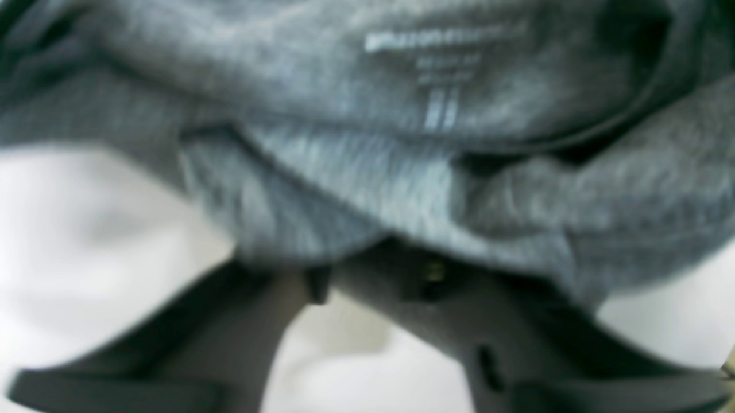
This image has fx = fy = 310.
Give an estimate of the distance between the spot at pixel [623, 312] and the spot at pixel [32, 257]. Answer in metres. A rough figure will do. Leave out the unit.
0.23
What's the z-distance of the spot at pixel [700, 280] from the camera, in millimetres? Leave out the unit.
133
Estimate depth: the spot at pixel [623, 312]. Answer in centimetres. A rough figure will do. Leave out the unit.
13
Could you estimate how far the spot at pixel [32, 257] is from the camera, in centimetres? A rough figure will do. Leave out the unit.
10
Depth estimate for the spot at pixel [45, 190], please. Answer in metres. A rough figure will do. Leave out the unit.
0.10
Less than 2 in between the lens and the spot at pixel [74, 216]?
no
